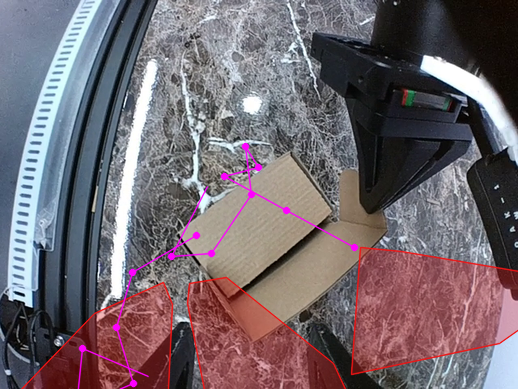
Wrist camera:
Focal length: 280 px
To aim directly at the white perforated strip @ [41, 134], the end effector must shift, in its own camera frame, up.
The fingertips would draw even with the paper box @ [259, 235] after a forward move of 10 cm.
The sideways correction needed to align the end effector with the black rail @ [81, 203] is 19 cm left.
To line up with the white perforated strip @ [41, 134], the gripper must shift left.
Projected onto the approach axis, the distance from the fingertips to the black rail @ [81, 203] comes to 18 cm.
